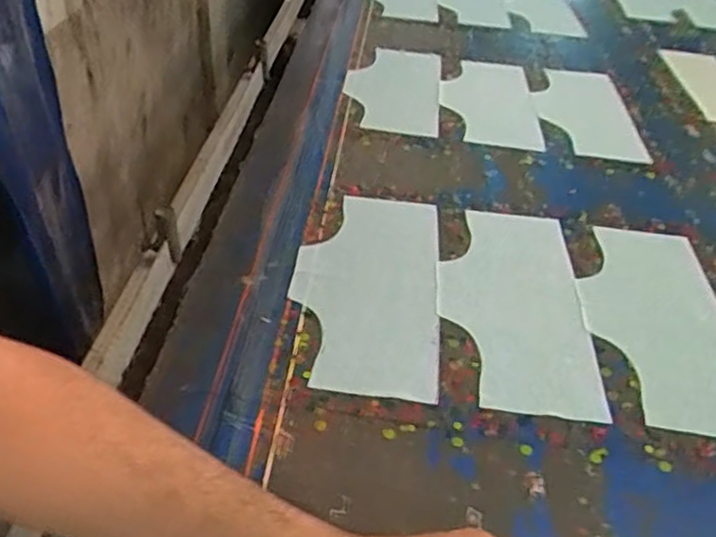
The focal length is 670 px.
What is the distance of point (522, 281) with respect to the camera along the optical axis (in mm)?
729

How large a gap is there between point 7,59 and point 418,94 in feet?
2.182

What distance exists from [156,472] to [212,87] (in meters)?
1.918

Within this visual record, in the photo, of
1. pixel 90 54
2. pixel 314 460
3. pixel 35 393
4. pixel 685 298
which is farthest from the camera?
pixel 90 54

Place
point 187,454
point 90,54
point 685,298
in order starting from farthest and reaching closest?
point 90,54 → point 685,298 → point 187,454

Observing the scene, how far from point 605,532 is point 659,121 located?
0.885 m

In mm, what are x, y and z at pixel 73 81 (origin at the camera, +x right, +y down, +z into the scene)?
(-580, -380, 1358)

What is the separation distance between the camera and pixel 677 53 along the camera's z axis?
5.017 feet

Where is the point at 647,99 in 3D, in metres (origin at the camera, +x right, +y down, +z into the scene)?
(0.536, -0.313, 1.236)

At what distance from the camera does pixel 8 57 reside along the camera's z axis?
100.1 cm

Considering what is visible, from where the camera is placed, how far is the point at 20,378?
0.360 metres

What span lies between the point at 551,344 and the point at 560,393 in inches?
2.60

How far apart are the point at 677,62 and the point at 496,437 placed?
126.8 cm

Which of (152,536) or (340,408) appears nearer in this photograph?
(152,536)

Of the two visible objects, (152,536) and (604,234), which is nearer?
(152,536)

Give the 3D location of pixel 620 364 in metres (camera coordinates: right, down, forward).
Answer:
(0.254, 0.093, 0.646)

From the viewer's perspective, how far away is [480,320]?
67.1 centimetres

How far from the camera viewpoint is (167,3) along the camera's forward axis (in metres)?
1.855

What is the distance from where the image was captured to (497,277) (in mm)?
730

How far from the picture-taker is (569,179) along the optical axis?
3.076 feet

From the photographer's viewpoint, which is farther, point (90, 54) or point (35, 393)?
point (90, 54)

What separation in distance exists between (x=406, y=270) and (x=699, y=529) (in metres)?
0.355

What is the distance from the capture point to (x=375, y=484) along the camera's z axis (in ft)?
1.701
